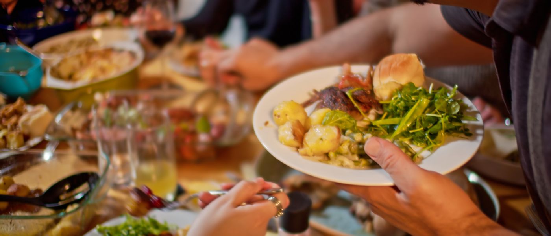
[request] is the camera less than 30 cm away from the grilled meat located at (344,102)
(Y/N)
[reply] N.
